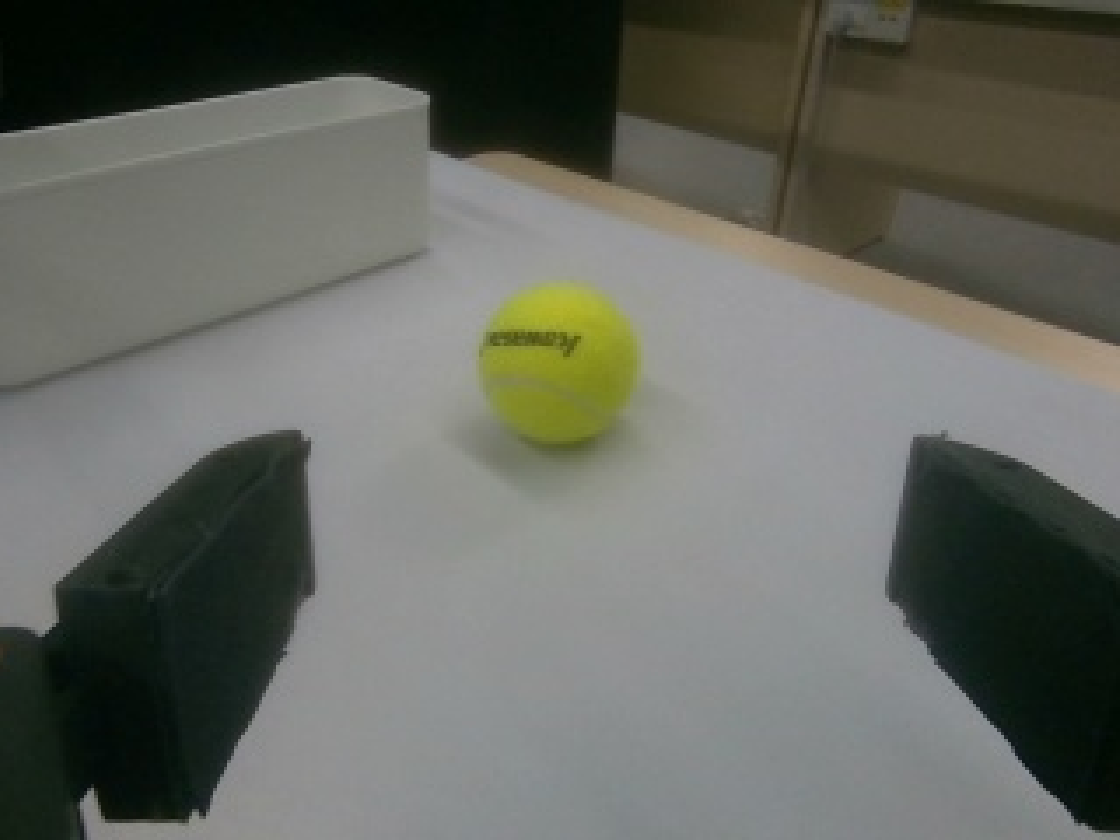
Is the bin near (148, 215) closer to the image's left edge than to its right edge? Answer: yes
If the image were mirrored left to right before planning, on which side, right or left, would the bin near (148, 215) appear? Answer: right
